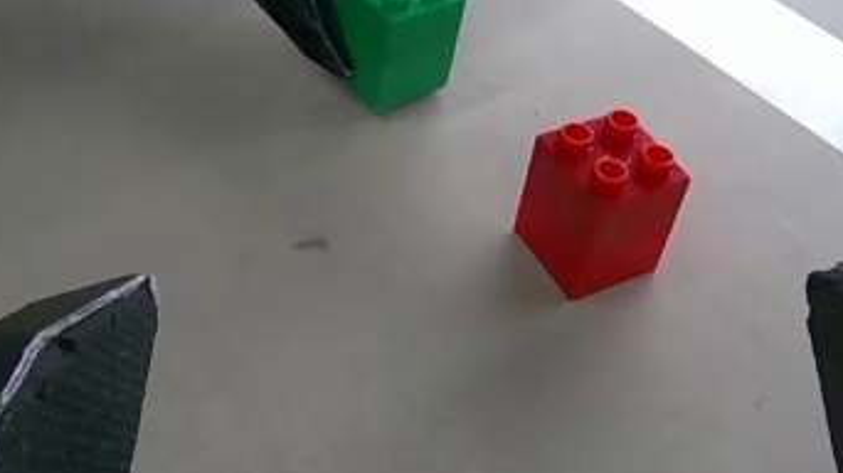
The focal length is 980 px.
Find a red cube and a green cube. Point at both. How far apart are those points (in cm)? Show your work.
Red cube: at (605, 188), depth ~ 24.4 cm
Green cube: at (398, 3), depth ~ 29.3 cm
Gap in the image plane ~ 7.6 cm
Depth gap = 29.3 - 24.4 = 4.9 cm
Distance = sqrt(gap in the image plane**2 + depth gap**2) = sqrt(7.6**2 + 4.9**2) = 9.0 cm
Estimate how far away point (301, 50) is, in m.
0.32
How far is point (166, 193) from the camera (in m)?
0.28
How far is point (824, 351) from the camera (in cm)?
9.6
